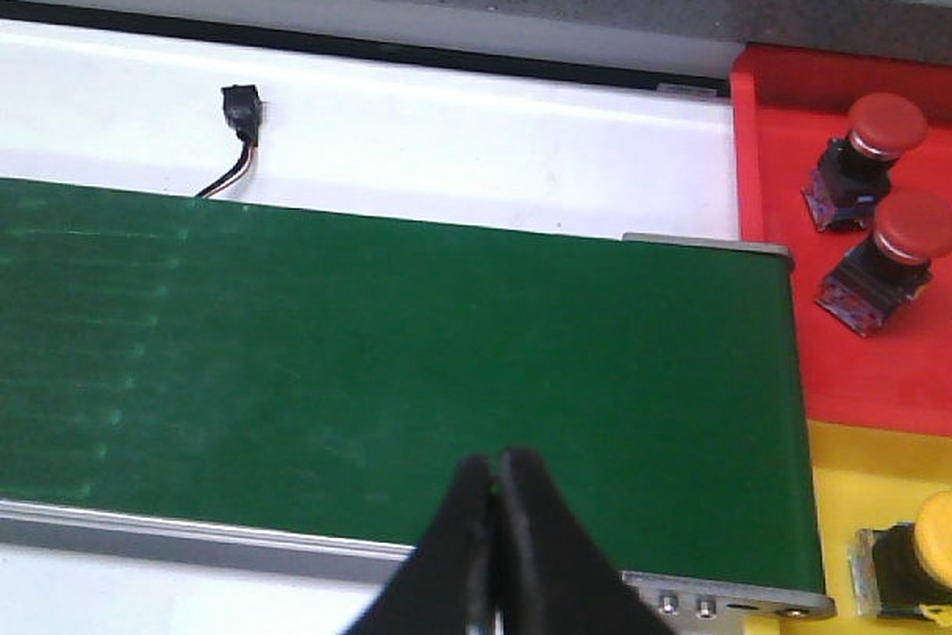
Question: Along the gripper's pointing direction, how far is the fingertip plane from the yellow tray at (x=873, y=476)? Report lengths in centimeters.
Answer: 21.9 centimeters

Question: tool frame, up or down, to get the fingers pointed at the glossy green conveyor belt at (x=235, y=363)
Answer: down

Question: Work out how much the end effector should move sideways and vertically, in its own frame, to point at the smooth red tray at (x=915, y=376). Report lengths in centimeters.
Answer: 21.1 centimeters right, 10.4 centimeters down

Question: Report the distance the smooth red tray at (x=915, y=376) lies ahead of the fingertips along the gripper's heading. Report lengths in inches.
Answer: 10.4 inches

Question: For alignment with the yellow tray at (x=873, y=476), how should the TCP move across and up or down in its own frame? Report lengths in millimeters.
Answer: 175 millimeters right, 135 millimeters down

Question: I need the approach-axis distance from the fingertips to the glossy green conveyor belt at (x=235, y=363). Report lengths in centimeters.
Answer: 19.0 centimeters

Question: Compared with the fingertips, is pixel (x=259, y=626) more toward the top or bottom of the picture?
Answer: bottom

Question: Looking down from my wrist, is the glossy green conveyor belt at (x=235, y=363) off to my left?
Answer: yes

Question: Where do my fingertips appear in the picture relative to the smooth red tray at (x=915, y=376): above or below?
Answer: below

